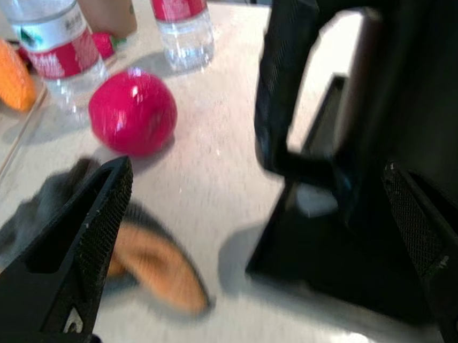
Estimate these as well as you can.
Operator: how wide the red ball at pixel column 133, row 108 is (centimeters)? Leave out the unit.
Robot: 7.6
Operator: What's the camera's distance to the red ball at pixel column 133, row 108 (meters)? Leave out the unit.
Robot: 0.304
